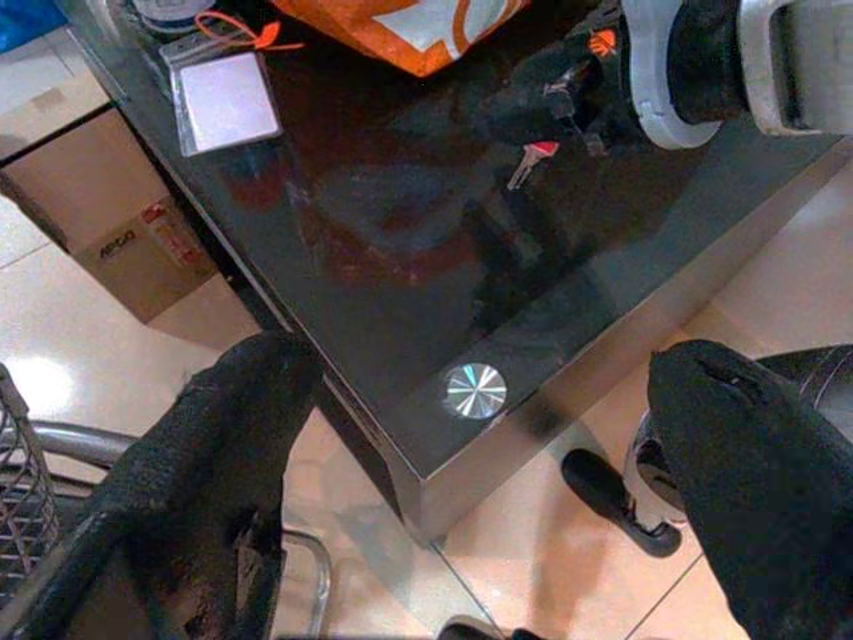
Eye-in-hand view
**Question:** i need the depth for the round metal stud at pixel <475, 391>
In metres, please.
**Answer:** 0.271

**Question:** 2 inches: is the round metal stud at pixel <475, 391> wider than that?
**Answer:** no

